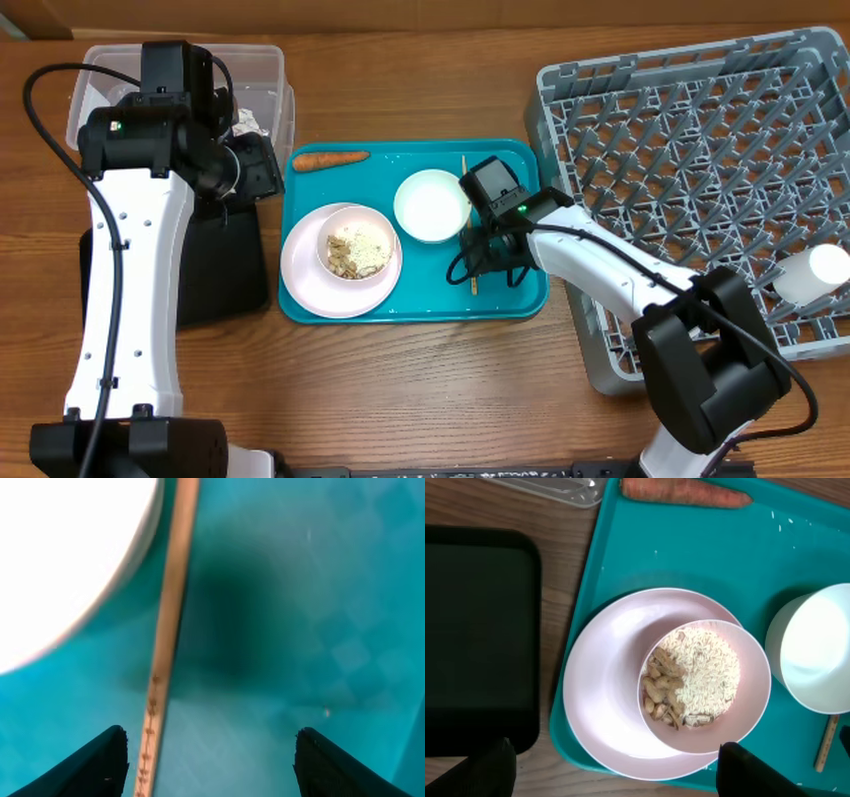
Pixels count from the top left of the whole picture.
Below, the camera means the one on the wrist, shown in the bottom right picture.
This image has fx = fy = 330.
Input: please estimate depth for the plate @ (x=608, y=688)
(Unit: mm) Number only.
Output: 312
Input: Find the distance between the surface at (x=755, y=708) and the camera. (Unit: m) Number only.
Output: 0.304
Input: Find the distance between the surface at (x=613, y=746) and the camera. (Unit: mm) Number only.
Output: 318
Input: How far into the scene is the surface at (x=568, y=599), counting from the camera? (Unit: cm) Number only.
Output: 30.3
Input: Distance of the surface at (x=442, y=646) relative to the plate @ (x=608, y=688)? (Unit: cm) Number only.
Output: 15.5
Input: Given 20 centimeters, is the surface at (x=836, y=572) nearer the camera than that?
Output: nope
